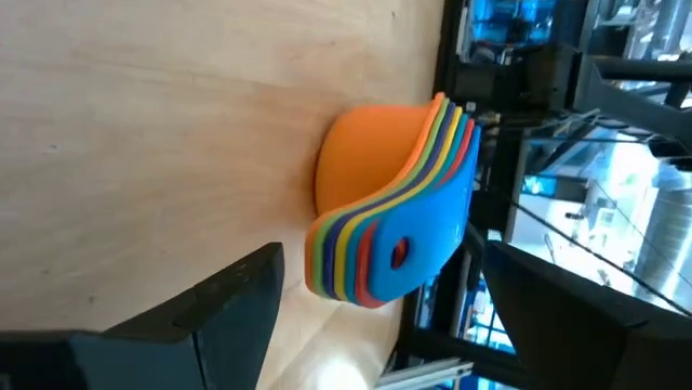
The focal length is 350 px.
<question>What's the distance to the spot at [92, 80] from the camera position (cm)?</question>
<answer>6.6 cm</answer>
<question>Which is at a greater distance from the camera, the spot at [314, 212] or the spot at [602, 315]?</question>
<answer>The spot at [314, 212]</answer>
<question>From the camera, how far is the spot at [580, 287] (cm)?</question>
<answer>7.2 cm</answer>
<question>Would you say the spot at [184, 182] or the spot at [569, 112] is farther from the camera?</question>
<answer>The spot at [569, 112]</answer>
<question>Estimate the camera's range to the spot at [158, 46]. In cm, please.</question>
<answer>7.6 cm</answer>
